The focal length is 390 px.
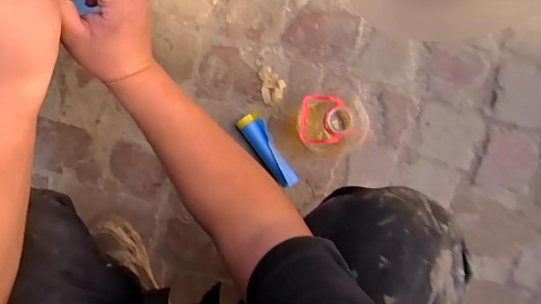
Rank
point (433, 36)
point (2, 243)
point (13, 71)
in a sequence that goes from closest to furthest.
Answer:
point (13, 71)
point (2, 243)
point (433, 36)

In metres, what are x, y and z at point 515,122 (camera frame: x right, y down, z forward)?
(0.484, -0.059, 0.779)

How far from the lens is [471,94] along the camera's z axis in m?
0.790

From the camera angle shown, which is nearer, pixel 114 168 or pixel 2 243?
pixel 2 243

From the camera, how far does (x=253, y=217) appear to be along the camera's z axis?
38.6 cm

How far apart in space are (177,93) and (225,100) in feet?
1.237

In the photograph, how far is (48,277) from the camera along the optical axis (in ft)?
1.436

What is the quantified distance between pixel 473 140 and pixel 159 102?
0.668 meters

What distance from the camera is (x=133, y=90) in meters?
0.405

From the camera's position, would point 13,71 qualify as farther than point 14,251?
No

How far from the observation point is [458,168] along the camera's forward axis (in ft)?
2.616

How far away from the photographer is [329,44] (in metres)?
0.767

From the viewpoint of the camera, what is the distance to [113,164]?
2.697 feet

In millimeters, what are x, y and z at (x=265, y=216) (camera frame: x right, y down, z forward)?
(-5, 64, 386)

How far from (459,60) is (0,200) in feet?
2.562

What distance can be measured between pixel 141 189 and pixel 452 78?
664mm

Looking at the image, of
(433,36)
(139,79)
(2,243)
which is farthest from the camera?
(433,36)

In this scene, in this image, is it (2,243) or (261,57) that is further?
(261,57)

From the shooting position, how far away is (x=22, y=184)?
0.335 m

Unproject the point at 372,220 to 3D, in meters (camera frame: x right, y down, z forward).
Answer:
(0.101, 0.068, 0.390)

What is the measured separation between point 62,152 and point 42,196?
36.6cm

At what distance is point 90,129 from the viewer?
0.810 metres

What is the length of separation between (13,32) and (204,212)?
22.7cm
